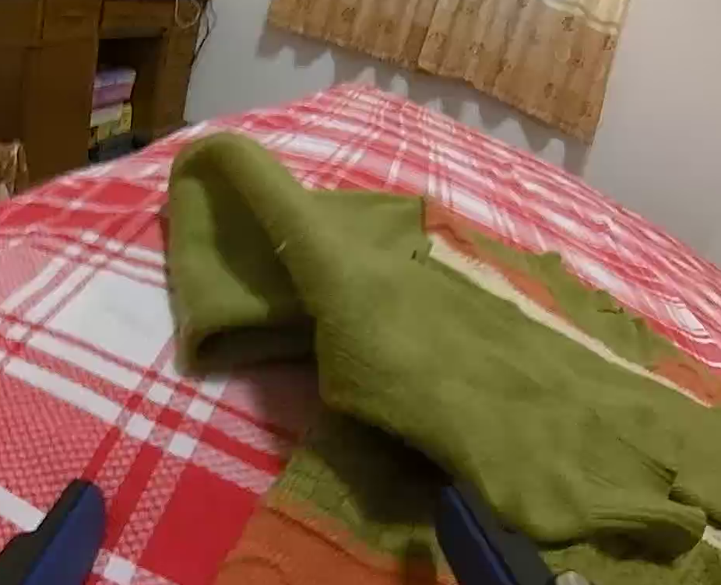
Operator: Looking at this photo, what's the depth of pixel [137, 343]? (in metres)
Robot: 0.15 metres
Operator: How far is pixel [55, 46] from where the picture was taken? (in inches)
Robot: 42 inches
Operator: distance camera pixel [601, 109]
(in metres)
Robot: 1.88 metres
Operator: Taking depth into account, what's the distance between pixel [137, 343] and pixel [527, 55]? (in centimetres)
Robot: 216 centimetres
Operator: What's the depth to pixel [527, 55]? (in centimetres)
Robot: 183 centimetres
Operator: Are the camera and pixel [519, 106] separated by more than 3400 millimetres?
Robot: no
